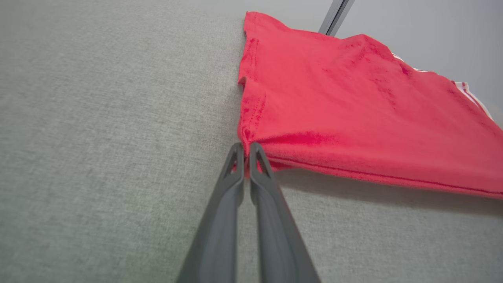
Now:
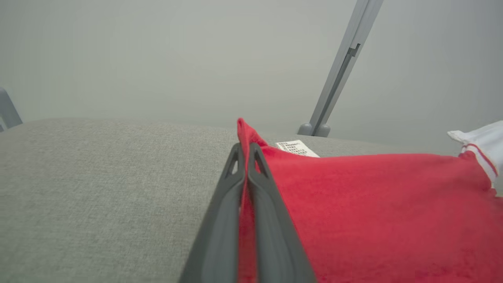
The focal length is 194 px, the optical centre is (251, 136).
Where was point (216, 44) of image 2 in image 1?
out of view
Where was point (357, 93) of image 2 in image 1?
[360, 19]
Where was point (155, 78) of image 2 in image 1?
out of view
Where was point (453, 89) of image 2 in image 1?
[455, 29]
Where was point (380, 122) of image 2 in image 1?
hidden
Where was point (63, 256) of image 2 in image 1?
[120, 18]
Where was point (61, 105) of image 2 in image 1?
out of view
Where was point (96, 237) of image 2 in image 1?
[140, 17]
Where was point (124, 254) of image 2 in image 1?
[158, 24]
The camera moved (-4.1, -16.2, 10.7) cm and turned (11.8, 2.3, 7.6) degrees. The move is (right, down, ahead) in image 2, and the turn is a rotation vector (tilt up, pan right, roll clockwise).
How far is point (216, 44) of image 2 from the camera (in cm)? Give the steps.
In image 1: out of view, so can't triangulate
Estimated depth ≈ 49.7 cm
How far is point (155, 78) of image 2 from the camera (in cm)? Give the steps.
In image 1: out of view, so can't triangulate
Estimated depth ≈ 53.8 cm
